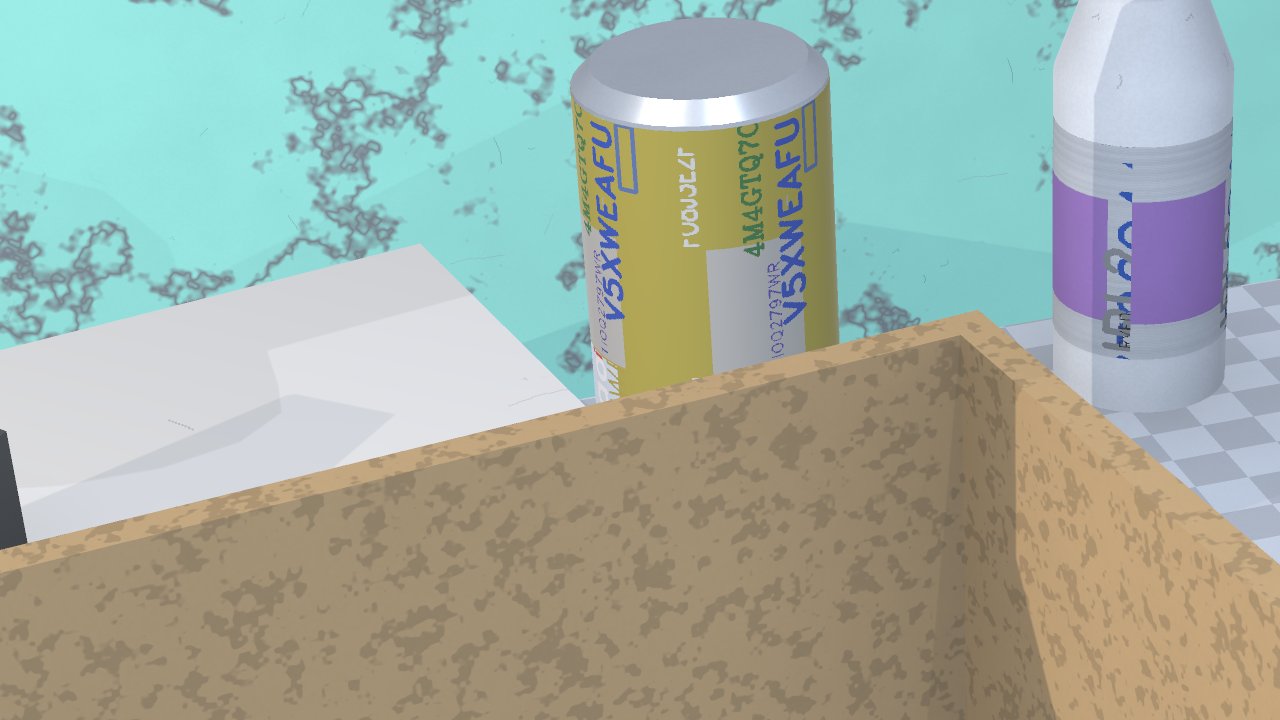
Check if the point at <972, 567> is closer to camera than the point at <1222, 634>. no
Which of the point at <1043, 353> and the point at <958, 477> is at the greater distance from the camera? Between the point at <1043, 353> and the point at <958, 477>, the more distant from the lens is the point at <1043, 353>.
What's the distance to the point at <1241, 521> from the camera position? The point at <1241, 521> lies at roughly 674 mm from the camera.
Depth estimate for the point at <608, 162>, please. The scene depth at the point at <608, 162> is 581 mm.
